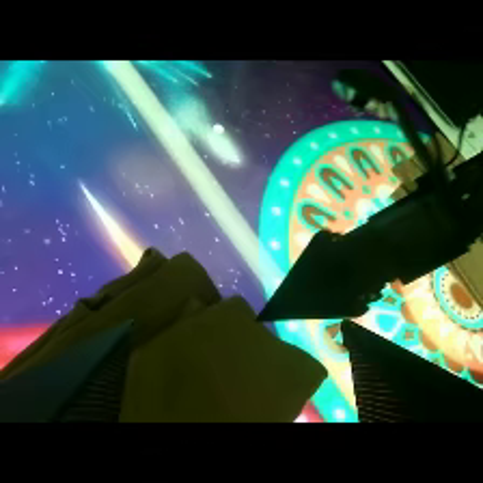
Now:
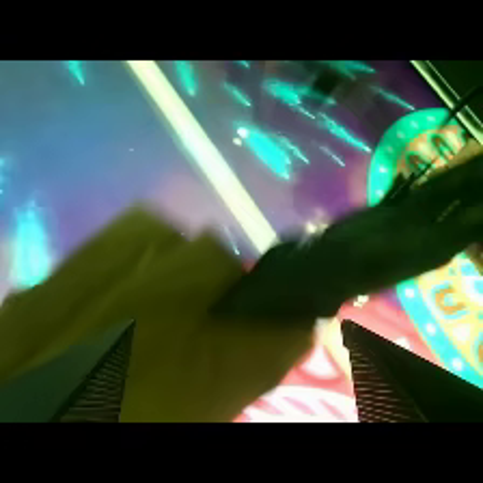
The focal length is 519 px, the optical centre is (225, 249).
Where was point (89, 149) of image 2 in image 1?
[41, 145]
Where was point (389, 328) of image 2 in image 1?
hidden
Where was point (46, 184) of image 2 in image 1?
out of view
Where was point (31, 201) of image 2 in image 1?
out of view
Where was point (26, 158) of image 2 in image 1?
out of view
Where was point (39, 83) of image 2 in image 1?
out of view
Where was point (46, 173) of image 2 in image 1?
out of view
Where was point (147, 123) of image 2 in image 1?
[103, 118]
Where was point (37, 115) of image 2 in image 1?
out of view
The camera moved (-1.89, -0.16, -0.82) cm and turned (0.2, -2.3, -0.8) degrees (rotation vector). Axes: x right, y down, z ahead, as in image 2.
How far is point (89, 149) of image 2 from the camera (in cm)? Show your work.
Match in image 1: (41, 145)
Lens distortion: small
Corrected for the turn = (41, 145) rotated by (-0.2, 2.3, 0.8) degrees = (66, 146)
Shift in x = 66 - 89 = -23 px
Pixels from centre = 66 - 225 = -159 px
Depth = (focal length · move right - pixels from centre · move ahead) / shift = (519 · (-1.89) - (-159) · (-0.82)) / (-23) = (-980.91 - 130.38) / (-23) = -1111.29 / (-23) = 48.3 cm
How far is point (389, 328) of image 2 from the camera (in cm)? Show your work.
Match in image 1: hidden, so can't triangulate
Depth ≈ 50.3 cm
